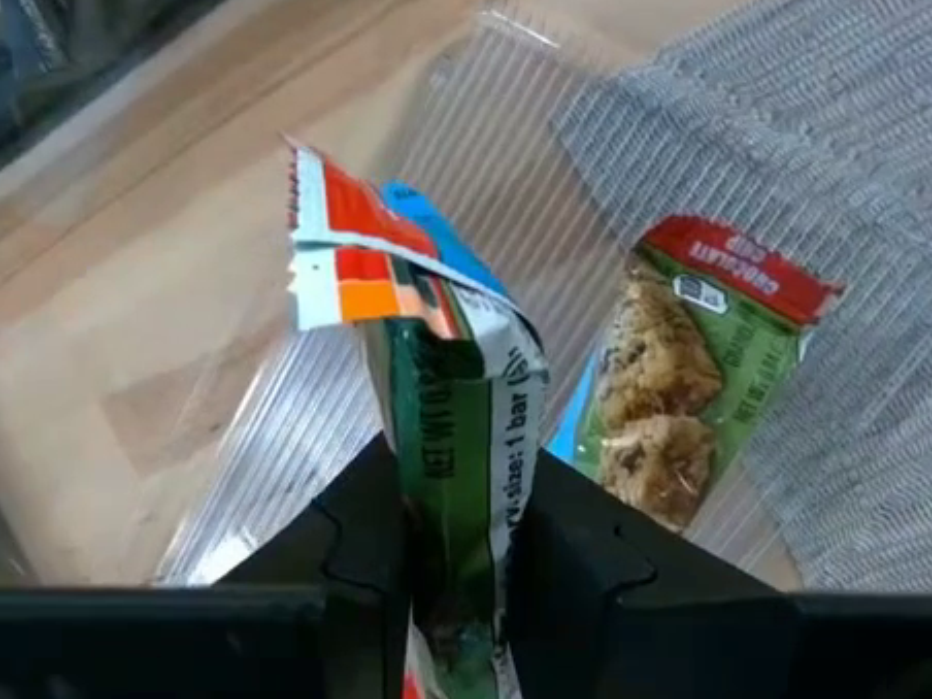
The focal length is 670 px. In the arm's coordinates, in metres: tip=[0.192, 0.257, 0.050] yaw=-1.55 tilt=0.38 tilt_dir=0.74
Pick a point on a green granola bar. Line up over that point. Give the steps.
Green granola bar: pixel (442, 386)
Going straight down, the gripper lands at: (458, 458)
Gap right in the image ≈ 0.006 m (measured in the arm's xy plane; from this camera angle, the point appears left of the landing spot)
Gap up in the image ≈ 0.017 m
Image right, in the arm's axes = (cos(yaw), sin(yaw)) = (cos(-1.55), sin(-1.55)) = (0.021, -1.000)
Image up, in the arm's axes = (-sin(yaw), cos(yaw)) = (1.000, 0.021)
Move = gap right · image right + gap up · image up = 0.006 · (0.021, -1.000) + 0.017 · (1.000, 0.021) = (0.017, -0.006) m
Goal = tip + move = (0.192, 0.257) + (0.017, -0.006) = (0.209, 0.251) m
Distance to move = √(0.017² + (-0.006)²) = 0.018 m
Lined up before moving (within 0.02 m)? 0.018 < 0.02, so yes
